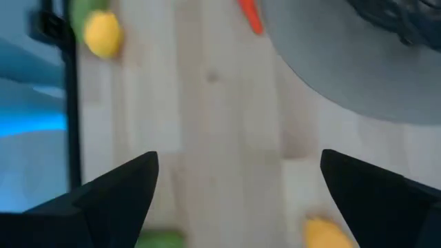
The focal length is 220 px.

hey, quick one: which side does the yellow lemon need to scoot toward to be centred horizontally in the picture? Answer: Right.
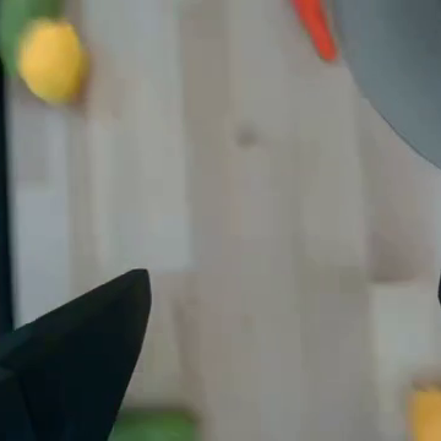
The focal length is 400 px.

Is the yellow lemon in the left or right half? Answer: Left.
